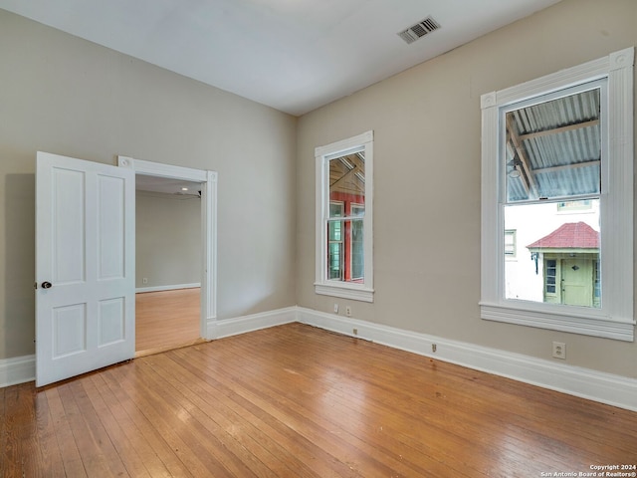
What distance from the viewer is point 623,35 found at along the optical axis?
96.6 inches

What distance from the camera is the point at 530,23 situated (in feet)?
9.41

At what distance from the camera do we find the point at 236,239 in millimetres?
4496

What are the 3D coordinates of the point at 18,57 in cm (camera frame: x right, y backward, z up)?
(-278, -290, 168)

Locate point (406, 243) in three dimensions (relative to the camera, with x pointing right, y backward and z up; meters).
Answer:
(1.06, -3.78, -0.05)

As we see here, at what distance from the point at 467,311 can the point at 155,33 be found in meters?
4.26

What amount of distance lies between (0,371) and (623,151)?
18.2 ft

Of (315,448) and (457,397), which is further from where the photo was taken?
(457,397)

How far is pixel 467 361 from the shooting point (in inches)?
127

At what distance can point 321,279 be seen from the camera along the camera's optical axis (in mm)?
4828

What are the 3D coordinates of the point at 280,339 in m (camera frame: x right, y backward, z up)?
(-0.52, -4.23, -1.35)

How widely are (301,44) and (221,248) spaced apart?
8.78 ft

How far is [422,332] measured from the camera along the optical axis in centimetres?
360

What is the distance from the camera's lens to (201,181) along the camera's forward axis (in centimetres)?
416

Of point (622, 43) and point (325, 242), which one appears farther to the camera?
point (325, 242)

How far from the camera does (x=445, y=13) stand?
284 centimetres

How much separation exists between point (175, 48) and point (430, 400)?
4271mm

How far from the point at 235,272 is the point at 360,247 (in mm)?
1818

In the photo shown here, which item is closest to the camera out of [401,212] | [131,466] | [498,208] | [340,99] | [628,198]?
[131,466]

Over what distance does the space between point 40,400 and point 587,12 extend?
552 cm

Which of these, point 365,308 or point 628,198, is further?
point 365,308

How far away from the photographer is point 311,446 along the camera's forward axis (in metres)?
1.98

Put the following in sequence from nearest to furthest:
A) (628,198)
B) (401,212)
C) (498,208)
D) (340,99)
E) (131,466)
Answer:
(131,466) → (628,198) → (498,208) → (401,212) → (340,99)
